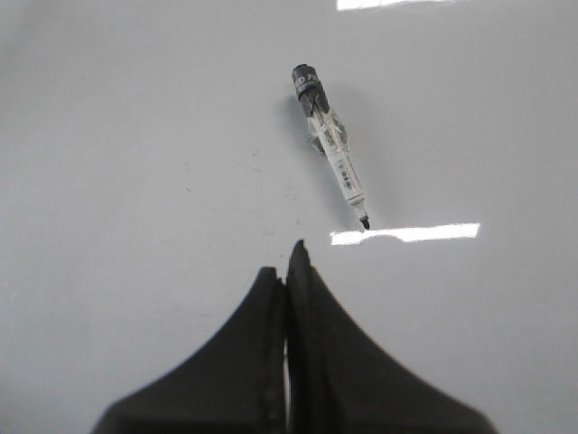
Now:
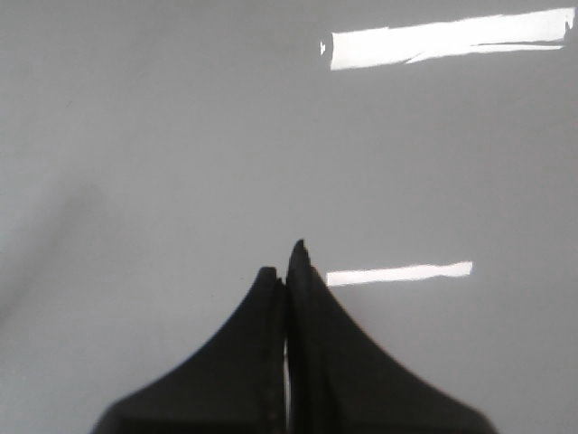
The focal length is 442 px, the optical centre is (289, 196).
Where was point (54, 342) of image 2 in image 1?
[20, 145]
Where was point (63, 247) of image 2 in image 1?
[30, 42]
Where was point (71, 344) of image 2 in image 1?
[40, 148]
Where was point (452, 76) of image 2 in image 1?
out of view
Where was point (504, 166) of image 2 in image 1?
out of view
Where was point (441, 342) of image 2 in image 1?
[468, 146]
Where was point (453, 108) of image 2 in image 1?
out of view
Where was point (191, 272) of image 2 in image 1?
[177, 71]
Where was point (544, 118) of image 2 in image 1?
out of view
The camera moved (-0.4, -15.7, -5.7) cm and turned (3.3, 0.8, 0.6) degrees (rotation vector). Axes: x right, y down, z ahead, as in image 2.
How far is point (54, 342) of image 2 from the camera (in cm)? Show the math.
In image 1: (20, 145)
Lens distortion: small
With the camera's turn undone = (20, 145) rotated by (-3.3, -0.8, -0.6) degrees = (12, 173)
Disparity in y = 173 - 342 = -169 px
Pixels from centre = 173 - 196 = -23 px
Depth = (focal length * move down - pixels from centre * move ahead) / disparity = (442 * (-15.7) - (-23) * (-5.7)) / (-169) = (-6939.4 - 131.1) / (-169) = -7070.5 / (-169) = 41.8 cm
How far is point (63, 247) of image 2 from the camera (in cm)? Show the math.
In image 1: (30, 42)
Lens distortion: small
With the camera's turn undone = (30, 42) rotated by (-3.3, -0.8, -0.6) degrees = (25, 72)
Disparity in y = 72 - 247 = -175 px
Pixels from centre = 72 - 196 = -124 px
Depth = (focal length * move down - pixels from centre * move ahead) / disparity = (442 * (-15.7) - (-124) * (-5.7)) / (-175) = (-6939.4 - 706.8) / (-175) = -7646.2 / (-175) = 43.7 cm
